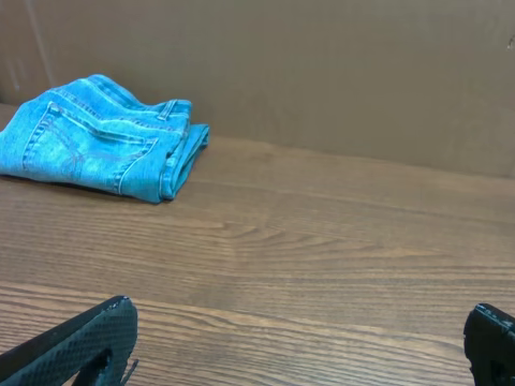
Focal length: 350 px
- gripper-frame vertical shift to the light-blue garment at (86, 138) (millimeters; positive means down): 58
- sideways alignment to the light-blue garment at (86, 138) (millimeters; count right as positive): -275
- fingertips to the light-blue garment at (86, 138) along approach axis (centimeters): 35.1
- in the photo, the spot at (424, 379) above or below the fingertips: below
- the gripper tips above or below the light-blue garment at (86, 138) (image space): below
